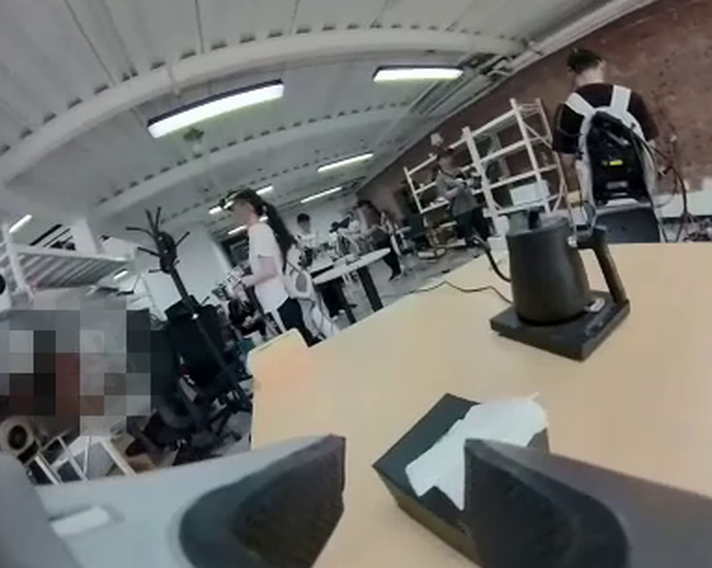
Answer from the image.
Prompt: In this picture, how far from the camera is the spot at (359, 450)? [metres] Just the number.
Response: 0.344

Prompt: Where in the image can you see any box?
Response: (398, 479)

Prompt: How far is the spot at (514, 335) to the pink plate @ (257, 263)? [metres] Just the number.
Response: Not found

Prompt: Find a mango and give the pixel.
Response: No mango in view

